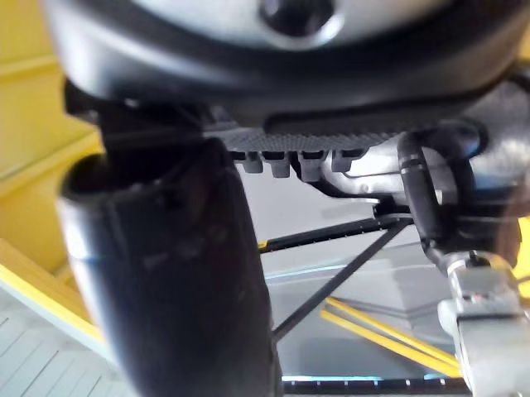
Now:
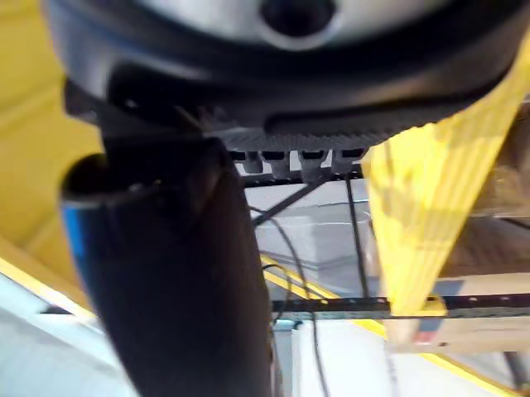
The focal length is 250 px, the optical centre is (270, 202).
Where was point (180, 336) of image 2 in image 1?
on the gripper
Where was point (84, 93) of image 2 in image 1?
on the gripper
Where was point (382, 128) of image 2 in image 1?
on the gripper
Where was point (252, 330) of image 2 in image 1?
on the gripper
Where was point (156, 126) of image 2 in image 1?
on the gripper
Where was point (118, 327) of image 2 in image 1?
on the gripper
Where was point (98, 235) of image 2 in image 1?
on the gripper
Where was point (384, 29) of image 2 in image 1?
on the gripper
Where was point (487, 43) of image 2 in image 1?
on the gripper
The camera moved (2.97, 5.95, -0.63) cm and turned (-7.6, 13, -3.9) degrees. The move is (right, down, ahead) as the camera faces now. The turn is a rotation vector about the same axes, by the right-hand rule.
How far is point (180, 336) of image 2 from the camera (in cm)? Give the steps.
Match in image 1: it moves with the camera, so can't triangulate
Estimated depth ~ 5.2 cm
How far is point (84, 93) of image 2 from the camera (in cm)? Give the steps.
Match in image 1: it moves with the camera, so can't triangulate
Estimated depth ~ 6.0 cm
